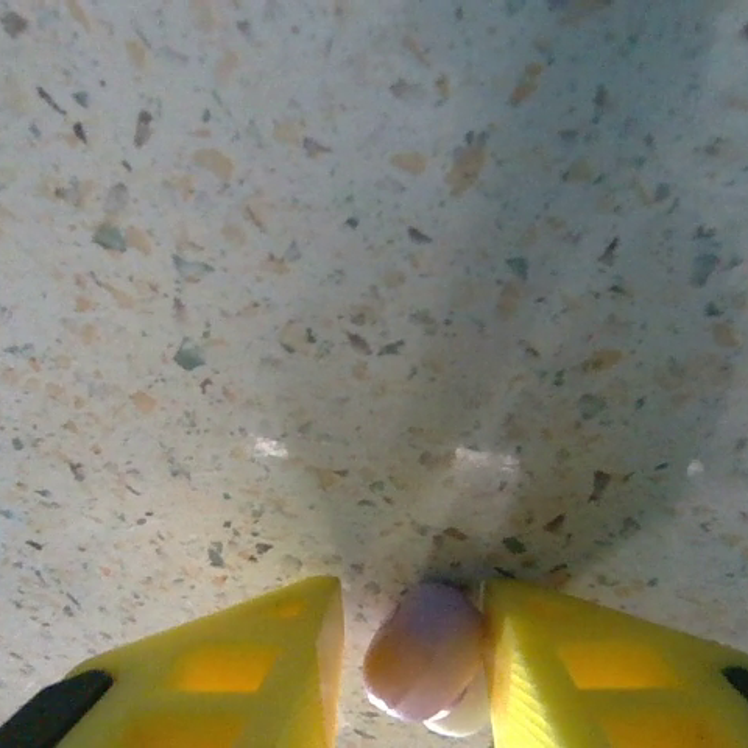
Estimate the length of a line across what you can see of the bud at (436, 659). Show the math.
Real size ≈ 1.7 cm
Endpoints: (364, 664), (484, 657)
Size in the image = √((484 - 364)² + (664 - 657)²) = 120 px
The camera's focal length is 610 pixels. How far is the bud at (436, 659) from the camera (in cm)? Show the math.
Depth = focal length · real size / size in the image = 610 · 1.7 / 120 = 8.6 cm
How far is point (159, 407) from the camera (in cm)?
8.4
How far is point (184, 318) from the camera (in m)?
0.076
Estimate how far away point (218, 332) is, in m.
0.076
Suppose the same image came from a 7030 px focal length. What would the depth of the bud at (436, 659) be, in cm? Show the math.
Depth = focal length · real size / size in the image = 7030 · 1.7 / 120 = 99.6 cm
